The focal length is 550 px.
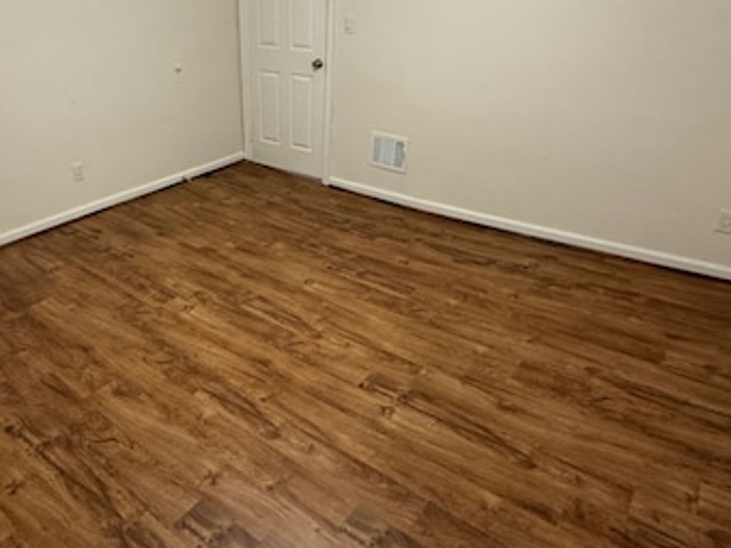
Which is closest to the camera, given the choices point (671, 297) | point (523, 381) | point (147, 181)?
point (523, 381)

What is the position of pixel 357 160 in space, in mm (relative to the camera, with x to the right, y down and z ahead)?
(-90, -851, 4024)

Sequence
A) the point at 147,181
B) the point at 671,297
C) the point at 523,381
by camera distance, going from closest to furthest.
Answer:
the point at 523,381
the point at 671,297
the point at 147,181

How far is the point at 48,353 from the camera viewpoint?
226 cm

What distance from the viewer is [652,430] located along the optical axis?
2.27m

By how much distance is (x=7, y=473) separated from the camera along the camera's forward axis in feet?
5.73

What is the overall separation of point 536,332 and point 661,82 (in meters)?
1.40

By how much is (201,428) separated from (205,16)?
3.09 m

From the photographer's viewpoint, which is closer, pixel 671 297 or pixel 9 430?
pixel 9 430

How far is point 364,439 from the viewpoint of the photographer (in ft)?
6.84

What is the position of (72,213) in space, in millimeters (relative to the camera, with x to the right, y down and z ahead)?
(-1963, -401, 3354)

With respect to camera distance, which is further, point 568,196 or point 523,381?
point 568,196

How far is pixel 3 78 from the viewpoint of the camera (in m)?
2.68

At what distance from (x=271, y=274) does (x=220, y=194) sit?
4.05 feet

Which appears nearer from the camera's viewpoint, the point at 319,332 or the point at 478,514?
the point at 478,514

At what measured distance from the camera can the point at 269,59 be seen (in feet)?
13.3

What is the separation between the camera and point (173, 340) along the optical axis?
2.44 m

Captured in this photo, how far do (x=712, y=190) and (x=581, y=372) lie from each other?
130 centimetres

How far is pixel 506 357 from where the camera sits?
2.56 m

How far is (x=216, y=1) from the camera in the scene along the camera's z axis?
12.5 feet

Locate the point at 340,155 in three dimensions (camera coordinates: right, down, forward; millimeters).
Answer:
(-217, -900, 4080)

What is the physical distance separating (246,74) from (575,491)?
357cm

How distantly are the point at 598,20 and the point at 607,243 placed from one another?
1216 mm
